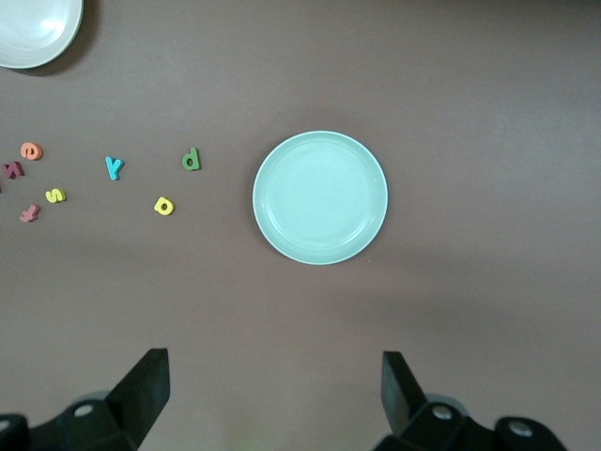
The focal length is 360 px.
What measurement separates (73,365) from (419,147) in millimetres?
684

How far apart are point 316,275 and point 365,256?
0.084 metres

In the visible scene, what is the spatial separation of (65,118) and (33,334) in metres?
0.369

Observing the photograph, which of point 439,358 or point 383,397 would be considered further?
point 439,358

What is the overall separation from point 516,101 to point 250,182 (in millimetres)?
413

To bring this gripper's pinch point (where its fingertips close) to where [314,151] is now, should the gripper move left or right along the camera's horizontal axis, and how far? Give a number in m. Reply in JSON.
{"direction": "right", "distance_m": 0.027}

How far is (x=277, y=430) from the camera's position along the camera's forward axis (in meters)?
0.649

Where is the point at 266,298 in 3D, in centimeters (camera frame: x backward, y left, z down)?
(-59.7, 6.0, 11.7)

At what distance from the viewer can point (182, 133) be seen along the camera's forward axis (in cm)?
54.4

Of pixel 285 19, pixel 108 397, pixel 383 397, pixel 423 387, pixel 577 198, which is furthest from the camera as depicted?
pixel 423 387

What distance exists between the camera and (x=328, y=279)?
58.9cm

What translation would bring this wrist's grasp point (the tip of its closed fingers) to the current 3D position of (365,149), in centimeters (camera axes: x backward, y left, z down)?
(-35.4, -10.0, -17.0)

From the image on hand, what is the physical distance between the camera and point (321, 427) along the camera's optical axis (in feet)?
2.119

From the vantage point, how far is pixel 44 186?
563mm

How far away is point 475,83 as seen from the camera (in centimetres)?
52.4

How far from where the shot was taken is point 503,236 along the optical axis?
570 millimetres

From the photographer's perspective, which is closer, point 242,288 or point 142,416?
point 142,416

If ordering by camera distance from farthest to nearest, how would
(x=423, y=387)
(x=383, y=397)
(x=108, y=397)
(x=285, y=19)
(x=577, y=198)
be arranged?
(x=423, y=387) → (x=577, y=198) → (x=285, y=19) → (x=383, y=397) → (x=108, y=397)

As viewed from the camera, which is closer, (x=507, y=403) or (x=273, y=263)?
(x=273, y=263)

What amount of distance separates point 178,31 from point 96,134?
0.197 m

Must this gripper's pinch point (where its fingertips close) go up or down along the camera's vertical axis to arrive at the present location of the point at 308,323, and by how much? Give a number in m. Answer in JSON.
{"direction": "down", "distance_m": 0.101}

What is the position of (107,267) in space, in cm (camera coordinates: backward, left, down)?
(-59.0, 31.9, 6.6)

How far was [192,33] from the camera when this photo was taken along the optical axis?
51.5 cm

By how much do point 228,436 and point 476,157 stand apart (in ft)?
2.084

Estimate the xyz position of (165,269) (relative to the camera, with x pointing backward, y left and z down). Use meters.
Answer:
(-0.589, 0.223, 0.069)

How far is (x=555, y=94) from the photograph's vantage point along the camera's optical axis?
0.526m

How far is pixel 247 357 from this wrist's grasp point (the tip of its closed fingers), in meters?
0.491
